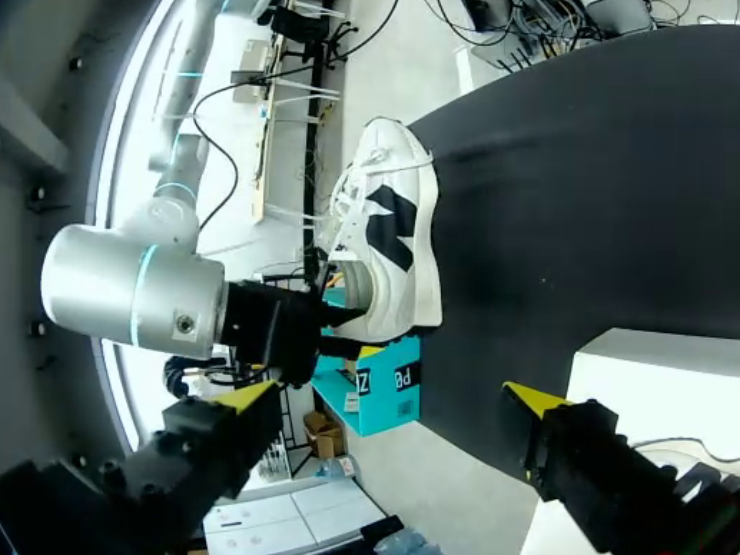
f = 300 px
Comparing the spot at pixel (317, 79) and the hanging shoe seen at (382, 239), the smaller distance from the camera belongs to the hanging shoe seen at (382, 239).
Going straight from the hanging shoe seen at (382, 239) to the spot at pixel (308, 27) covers 3.3 m.
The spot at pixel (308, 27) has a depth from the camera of 2.3 m.
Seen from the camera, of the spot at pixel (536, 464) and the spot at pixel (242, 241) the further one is the spot at pixel (242, 241).
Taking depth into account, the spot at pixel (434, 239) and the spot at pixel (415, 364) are 0.3 m apart.
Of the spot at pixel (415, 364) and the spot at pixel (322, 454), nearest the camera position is the spot at pixel (415, 364).
